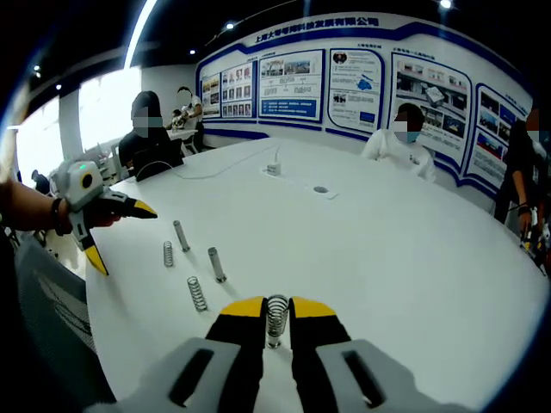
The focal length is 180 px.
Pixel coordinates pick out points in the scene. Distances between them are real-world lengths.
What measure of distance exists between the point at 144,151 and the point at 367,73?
2.204 meters

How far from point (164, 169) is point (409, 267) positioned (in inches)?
33.88

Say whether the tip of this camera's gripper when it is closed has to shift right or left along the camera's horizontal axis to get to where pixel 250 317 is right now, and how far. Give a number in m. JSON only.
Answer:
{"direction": "left", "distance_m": 0.017}

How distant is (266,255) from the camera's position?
28.2 cm

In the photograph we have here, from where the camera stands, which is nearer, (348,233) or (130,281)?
(130,281)

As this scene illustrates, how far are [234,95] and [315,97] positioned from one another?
180.5 cm

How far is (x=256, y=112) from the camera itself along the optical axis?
278.5 centimetres

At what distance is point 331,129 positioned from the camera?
209.8 centimetres

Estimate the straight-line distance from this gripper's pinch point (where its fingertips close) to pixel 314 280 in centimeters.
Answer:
13.1

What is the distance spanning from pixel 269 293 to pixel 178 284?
13.4 cm

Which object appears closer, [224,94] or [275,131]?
[275,131]

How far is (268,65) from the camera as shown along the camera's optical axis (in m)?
2.174

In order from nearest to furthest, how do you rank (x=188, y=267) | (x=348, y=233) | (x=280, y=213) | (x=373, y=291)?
(x=373, y=291) → (x=188, y=267) → (x=348, y=233) → (x=280, y=213)

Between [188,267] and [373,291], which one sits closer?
[373,291]

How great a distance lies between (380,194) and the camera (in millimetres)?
494

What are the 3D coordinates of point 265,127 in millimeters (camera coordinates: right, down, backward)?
(-220, -1427, -2822)

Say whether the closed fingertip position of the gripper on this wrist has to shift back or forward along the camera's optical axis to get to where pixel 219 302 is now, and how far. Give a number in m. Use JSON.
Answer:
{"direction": "forward", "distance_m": 0.079}

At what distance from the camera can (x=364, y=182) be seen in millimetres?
561

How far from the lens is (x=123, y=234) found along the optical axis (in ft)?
0.977

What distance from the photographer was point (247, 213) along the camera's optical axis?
0.382 m

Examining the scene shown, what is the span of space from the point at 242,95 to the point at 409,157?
3.019m

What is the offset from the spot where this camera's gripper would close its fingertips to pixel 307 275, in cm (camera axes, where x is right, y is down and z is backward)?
(3.8, 3.0, -12.4)

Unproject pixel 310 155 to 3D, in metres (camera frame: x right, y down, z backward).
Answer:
(0.149, -0.269, -0.816)

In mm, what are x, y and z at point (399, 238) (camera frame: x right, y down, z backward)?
(254, 56, -316)

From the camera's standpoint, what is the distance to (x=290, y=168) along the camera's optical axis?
640 mm

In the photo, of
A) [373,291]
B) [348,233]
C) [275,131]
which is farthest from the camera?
[275,131]

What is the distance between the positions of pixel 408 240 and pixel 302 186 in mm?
318
